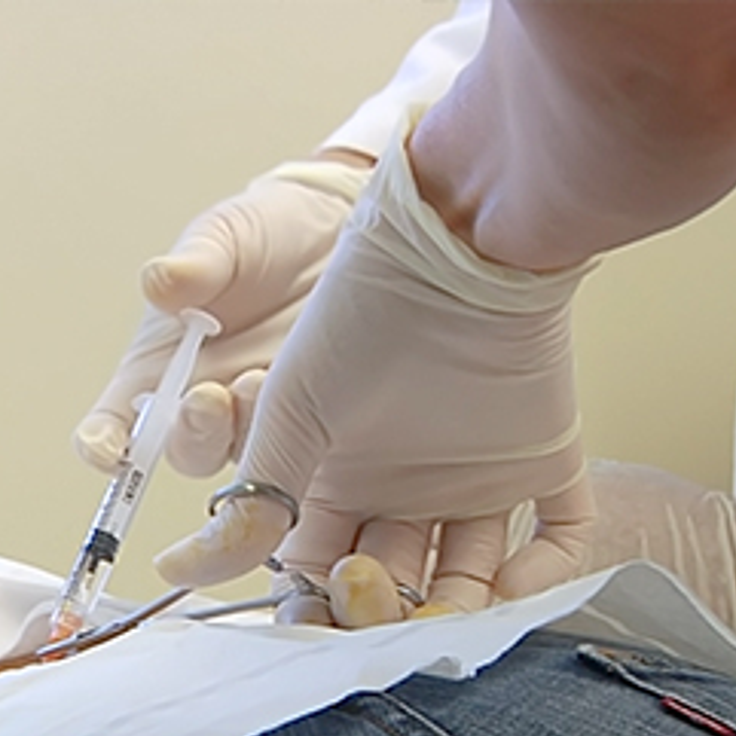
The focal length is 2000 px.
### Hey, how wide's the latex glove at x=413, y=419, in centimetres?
9.8cm or so.

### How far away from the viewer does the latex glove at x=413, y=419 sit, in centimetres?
Depth: 57.7cm.

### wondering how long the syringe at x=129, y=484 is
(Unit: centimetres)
Estimated 11.6cm.

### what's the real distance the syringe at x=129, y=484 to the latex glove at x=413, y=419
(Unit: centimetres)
roughly 10.4cm

